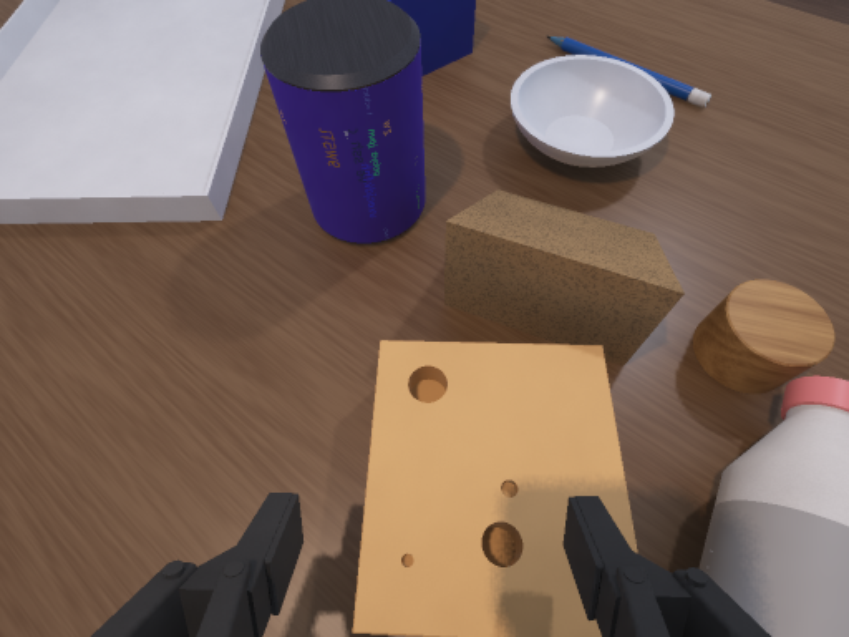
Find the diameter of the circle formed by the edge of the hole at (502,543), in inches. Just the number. 0.6
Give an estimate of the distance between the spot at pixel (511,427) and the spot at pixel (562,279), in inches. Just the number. 2.7
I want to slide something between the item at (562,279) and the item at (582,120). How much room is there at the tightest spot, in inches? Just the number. 1.1
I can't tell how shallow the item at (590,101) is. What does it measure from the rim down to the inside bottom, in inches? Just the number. 1.1
